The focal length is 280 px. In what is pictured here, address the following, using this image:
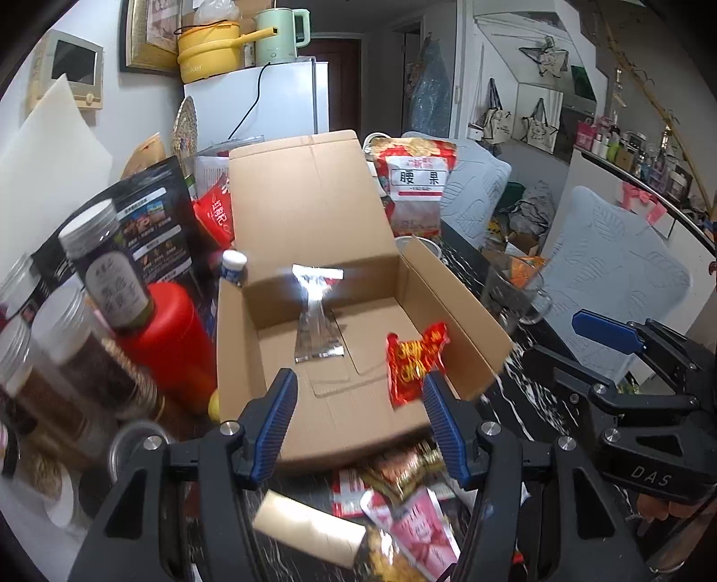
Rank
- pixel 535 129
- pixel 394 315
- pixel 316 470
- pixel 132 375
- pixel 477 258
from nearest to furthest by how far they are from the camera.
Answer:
pixel 132 375 < pixel 316 470 < pixel 394 315 < pixel 477 258 < pixel 535 129

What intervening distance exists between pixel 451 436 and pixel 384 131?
3.599m

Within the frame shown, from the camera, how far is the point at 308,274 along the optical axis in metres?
0.362

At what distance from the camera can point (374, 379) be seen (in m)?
0.347

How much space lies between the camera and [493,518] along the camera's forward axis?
42 mm

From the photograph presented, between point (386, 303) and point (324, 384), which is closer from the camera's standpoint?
point (324, 384)

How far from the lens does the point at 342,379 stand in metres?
0.345

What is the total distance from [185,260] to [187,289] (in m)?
0.040

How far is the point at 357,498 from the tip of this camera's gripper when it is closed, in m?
0.187

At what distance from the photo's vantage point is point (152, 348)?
8.12 inches

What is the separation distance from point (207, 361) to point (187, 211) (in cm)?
19.1

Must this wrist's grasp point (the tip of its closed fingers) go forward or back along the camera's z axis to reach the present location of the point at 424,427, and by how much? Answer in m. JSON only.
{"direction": "forward", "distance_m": 0.098}

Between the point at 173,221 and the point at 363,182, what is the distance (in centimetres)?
29.0

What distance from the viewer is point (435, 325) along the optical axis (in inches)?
13.36

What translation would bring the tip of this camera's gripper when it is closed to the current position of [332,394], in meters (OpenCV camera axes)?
(-0.030, 0.080, 0.200)

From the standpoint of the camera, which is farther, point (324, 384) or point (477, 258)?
point (477, 258)

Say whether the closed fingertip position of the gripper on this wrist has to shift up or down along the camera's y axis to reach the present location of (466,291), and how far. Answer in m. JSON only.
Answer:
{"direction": "up", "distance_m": 0.048}

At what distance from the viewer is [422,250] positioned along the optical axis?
1.189ft

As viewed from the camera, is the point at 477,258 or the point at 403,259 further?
the point at 477,258

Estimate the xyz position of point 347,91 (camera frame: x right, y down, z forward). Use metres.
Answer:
(-0.131, -2.837, 2.892)

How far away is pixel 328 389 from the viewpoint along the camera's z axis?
33.4cm

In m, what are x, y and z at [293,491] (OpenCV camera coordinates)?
(-0.068, 0.203, 0.239)

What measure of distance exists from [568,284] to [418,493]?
68.2 cm

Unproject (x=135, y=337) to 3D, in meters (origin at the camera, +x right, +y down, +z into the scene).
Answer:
(-0.208, 0.033, 0.194)

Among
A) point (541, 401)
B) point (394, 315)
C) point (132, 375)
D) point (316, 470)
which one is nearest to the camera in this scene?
point (132, 375)

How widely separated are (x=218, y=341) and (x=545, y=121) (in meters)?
2.796

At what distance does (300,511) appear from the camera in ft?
0.641
